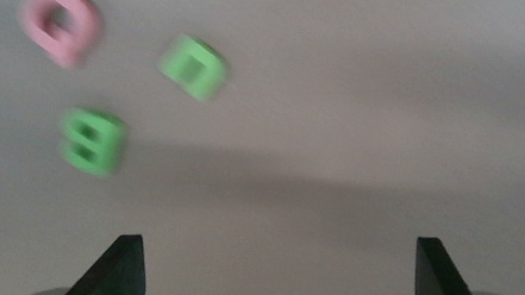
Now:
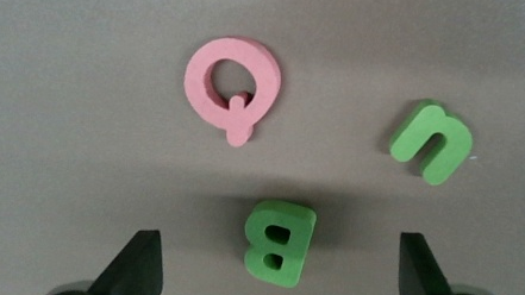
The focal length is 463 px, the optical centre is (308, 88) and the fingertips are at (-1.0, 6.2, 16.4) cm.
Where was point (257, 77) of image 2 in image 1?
[78, 19]
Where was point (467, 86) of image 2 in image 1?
[222, 31]
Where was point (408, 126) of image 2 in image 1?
[176, 55]
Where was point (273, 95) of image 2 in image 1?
[89, 33]
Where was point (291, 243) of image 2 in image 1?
[101, 142]
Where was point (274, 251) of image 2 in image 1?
[86, 145]
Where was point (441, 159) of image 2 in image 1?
[203, 82]
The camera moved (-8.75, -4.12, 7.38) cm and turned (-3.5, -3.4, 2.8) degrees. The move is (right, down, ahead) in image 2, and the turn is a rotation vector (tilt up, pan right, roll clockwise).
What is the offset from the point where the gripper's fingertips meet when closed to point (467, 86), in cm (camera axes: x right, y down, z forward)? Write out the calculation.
In image 1: (222, 31)
Lens distortion: small
Without the rotation = (222, 31) rotated by (3.5, 3.4, -2.8) degrees = (246, 6)
Parallax in x = 246 - 467 = -221 px
Pixels from centre = 246 - 308 = -62 px
Depth = (focal length * move right - pixels from centre * move ahead) / parallax = (463 * (-8.75) - (-62) * 7.38) / (-221) = (-4051.25 - (-457.56)) / (-221) = -3593.69 / (-221) = 16.3 cm
Right of the camera = (x - centre x) * depth / focal length = (467 - 308) * 16.3 / 463 = 5.6 cm
Down from the camera = (y - centre y) * depth / focal length = (86 - 88) * 16.3 / 463 = -0.1 cm
Offset = (right, down, depth) - fingertips = (5.6, -0.1, 16.3) - (-1.0, 6.2, 16.4) = (6.6, -6.3, -0.1) cm
Would the fingertips close on that exact spot? no
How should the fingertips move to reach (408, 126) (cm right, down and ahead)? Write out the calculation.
In image 1: (176, 55)
Lens distortion: small
Without the rotation = (176, 55) rotated by (3.5, 3.4, -2.8) degrees = (202, 33)
Parallax in x = 202 - 408 = -206 px
Pixels from centre = 202 - 308 = -106 px
Depth = (focal length * move right - pixels from centre * move ahead) / parallax = (463 * (-8.75) - (-106) * 7.38) / (-206) = (-4051.25 - (-782.28)) / (-206) = -3268.97 / (-206) = 15.9 cm
Right of the camera = (x - centre x) * depth / focal length = (408 - 308) * 15.9 / 463 = 3.4 cm
Down from the camera = (y - centre y) * depth / focal length = (126 - 88) * 15.9 / 463 = 1.3 cm
Offset = (right, down, depth) - fingertips = (3.4, 1.3, 15.9) - (-1.0, 6.2, 16.4) = (4.4, -4.9, -0.5) cm
Would the fingertips close on that exact spot? no
